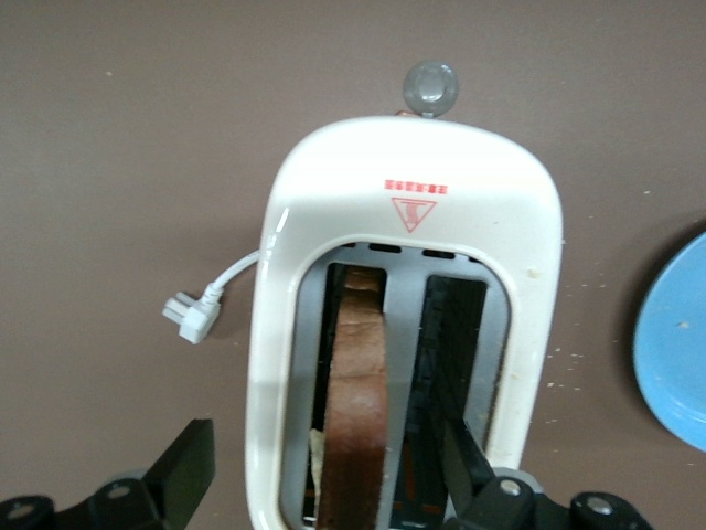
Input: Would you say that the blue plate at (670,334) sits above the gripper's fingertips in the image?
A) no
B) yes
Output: B) yes
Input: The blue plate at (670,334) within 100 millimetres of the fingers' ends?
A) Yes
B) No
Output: B) No
